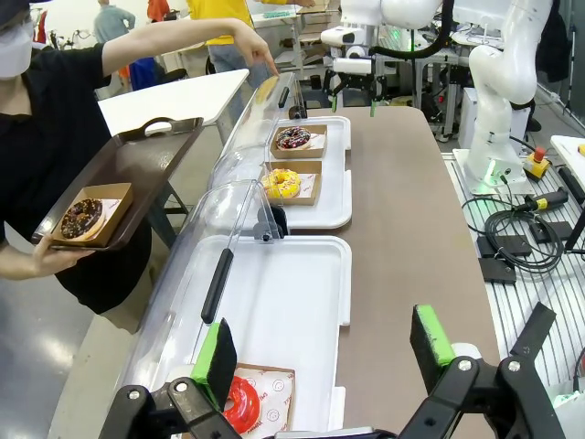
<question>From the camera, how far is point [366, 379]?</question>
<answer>43.6 centimetres</answer>
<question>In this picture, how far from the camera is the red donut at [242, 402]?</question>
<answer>39.8 centimetres</answer>
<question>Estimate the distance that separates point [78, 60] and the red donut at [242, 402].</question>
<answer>70.3 centimetres</answer>
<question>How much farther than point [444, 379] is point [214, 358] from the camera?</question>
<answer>2.9 centimetres</answer>
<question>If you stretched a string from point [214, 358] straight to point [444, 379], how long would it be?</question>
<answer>7.7 centimetres</answer>
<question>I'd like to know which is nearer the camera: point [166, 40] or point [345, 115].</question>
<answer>point [166, 40]</answer>
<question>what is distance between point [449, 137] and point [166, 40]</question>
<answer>212.0 centimetres</answer>
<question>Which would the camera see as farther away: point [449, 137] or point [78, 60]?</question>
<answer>point [449, 137]</answer>
